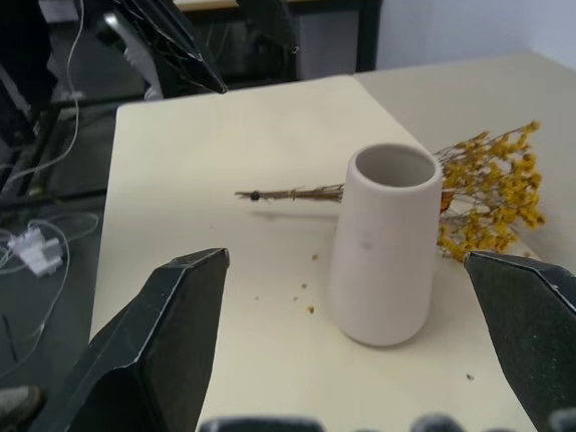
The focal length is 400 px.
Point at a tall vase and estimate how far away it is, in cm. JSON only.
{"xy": [382, 263], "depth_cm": 25.9}
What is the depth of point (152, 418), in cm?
6.1
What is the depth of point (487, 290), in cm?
9.4
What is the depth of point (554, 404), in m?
0.071
